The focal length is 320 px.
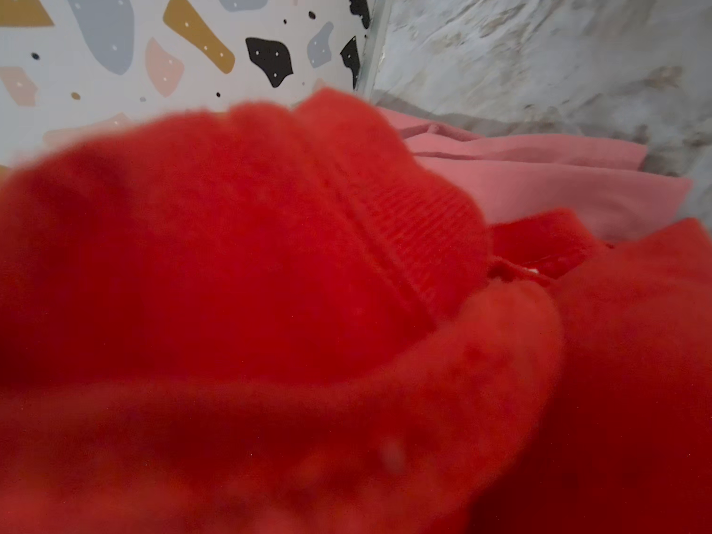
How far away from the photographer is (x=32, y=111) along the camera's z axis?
0.193 meters

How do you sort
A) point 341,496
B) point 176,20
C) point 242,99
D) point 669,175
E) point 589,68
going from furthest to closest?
point 242,99 → point 176,20 → point 589,68 → point 669,175 → point 341,496

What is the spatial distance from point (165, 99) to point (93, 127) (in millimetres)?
49

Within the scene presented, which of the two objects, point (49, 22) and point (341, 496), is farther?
point (49, 22)

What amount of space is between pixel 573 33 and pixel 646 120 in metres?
0.063

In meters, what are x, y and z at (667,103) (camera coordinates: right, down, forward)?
(0.153, -0.075, 0.159)

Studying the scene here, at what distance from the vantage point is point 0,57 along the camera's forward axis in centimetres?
17.9

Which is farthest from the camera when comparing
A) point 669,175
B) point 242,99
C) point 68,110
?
point 242,99

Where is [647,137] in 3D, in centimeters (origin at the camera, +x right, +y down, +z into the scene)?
(14.8, -6.1, 16.3)

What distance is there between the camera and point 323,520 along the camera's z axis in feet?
0.178

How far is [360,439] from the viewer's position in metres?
0.060

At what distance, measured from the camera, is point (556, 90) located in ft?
0.621

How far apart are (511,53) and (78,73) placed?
0.873 ft

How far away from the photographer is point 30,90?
190 mm

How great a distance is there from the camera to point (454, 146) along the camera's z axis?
0.644ft

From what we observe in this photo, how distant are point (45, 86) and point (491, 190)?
264 millimetres

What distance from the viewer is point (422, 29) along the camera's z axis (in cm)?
24.7

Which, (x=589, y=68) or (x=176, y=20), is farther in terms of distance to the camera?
(x=176, y=20)

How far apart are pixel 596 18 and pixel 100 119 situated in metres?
0.301

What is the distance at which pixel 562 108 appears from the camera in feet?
0.613

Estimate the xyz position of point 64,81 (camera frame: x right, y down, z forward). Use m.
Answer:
(-0.173, -0.103, 0.198)

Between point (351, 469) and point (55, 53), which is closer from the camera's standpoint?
point (351, 469)

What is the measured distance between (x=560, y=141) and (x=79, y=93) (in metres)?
0.284
